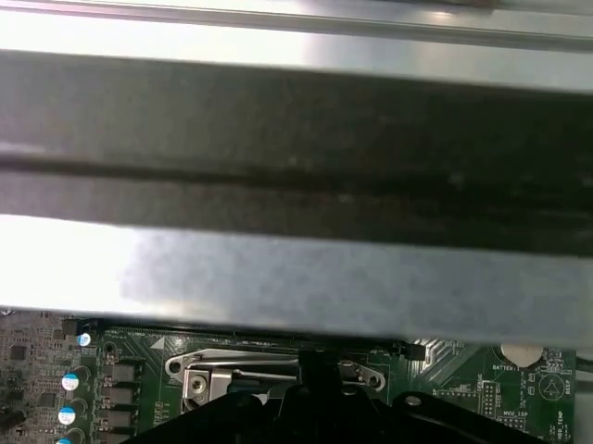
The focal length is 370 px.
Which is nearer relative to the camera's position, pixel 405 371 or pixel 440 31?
pixel 405 371

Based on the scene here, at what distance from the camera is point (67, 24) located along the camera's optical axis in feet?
0.669

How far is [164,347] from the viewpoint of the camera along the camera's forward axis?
0.172m

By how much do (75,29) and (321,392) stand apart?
228mm

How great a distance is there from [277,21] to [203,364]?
0.186m

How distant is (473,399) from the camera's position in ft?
0.565

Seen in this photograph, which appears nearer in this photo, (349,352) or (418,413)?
(418,413)

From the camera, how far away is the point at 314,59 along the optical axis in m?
0.205

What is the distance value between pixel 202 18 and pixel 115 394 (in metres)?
0.200

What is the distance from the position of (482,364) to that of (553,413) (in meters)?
0.041

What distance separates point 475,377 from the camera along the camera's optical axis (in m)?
0.173

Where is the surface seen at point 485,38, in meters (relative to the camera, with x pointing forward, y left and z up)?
(0.207, -0.109, 0.107)

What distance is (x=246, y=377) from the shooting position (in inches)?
6.57

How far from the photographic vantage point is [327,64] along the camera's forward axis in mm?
205

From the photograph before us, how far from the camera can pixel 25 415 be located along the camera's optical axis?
0.557 feet

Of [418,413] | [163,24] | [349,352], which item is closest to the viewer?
[418,413]

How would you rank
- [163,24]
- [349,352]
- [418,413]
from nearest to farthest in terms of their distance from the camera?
[418,413]
[349,352]
[163,24]

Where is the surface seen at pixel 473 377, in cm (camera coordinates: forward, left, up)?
(17.3, -8.5, -7.2)

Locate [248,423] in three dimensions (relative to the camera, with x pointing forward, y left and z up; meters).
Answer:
(0.097, 0.012, -0.053)

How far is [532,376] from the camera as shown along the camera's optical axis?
0.173m

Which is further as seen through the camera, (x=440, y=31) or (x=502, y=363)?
(x=440, y=31)

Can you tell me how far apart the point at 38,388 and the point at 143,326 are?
5.7 cm
